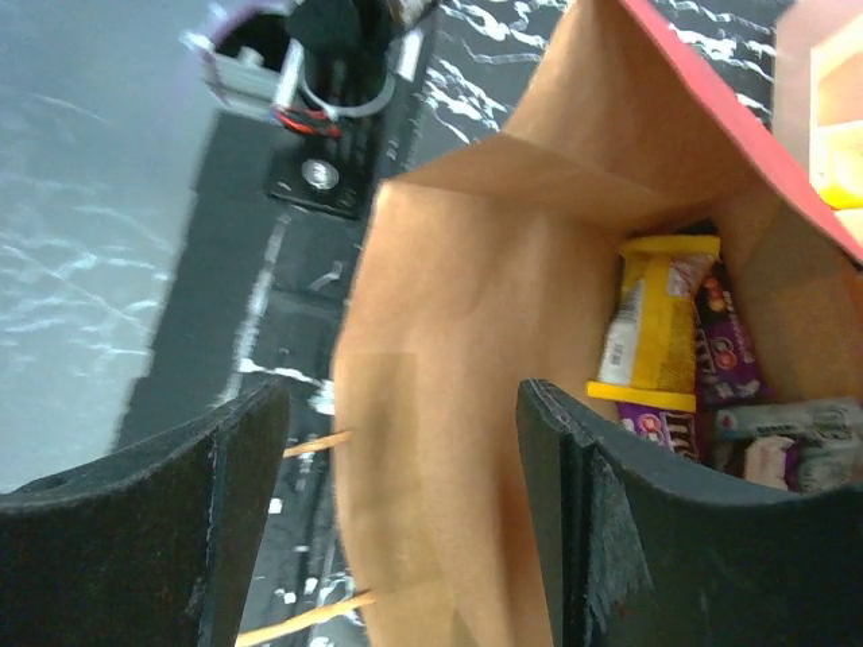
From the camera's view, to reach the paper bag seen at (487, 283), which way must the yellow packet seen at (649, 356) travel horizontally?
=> Left.
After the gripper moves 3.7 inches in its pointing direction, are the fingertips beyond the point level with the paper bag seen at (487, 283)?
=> No.
